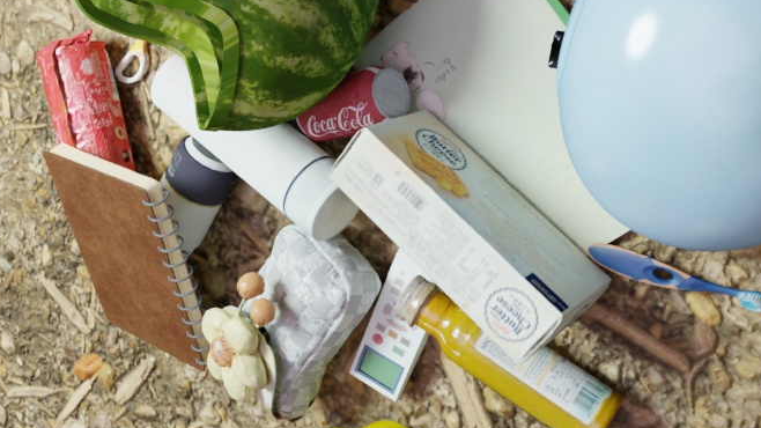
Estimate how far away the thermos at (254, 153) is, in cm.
96.4
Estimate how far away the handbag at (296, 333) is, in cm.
95.1
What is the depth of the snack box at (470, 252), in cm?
83.2
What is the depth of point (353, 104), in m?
0.884
